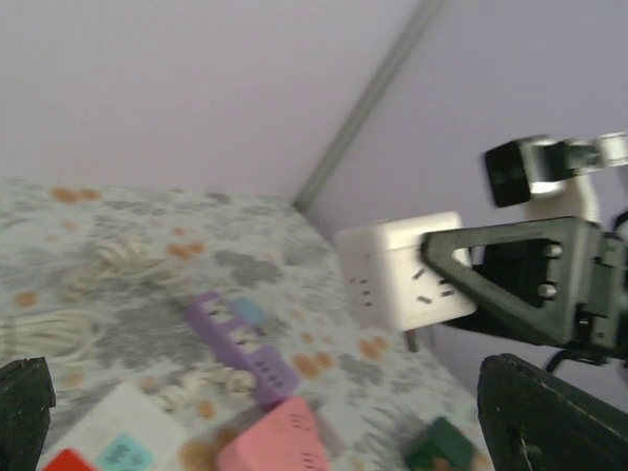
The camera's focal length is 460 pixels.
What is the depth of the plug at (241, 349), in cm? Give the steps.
Real size ≈ 15.6 cm
Endpoints: (194, 298), (286, 397)
Size in pixels = √((286 - 194)² + (397 - 298)²) = 135 px
Distance = focal length × real size / size in pixels = 460 × 15.6 / 135 = 53.2 cm
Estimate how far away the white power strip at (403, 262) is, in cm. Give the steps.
Real size ≈ 5.7 cm
Endpoints: (396, 220), (415, 328)
Size in pixels = √((415 - 396)² + (328 - 220)²) = 110 px
Distance = focal length × real size / size in pixels = 460 × 5.7 / 110 = 23.8 cm
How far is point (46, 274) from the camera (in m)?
0.517
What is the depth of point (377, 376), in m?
0.655
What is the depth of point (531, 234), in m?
0.228
